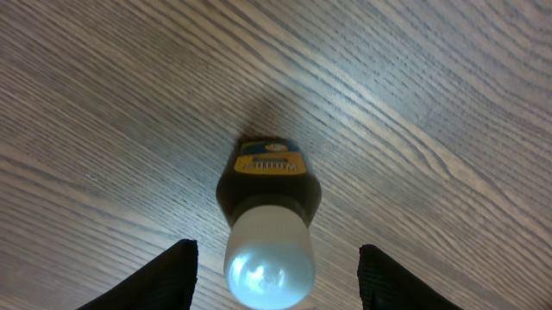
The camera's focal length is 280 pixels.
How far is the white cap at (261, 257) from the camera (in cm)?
8.6
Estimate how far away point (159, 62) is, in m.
0.171
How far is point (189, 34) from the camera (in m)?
0.167
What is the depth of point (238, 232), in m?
0.091
